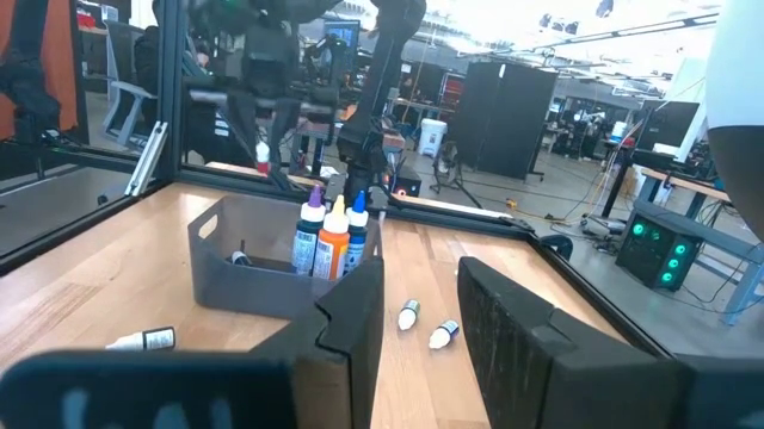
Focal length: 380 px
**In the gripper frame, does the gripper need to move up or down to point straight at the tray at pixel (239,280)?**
down

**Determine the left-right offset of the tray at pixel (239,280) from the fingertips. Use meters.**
left 0.143

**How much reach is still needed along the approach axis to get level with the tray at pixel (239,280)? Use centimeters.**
21.4

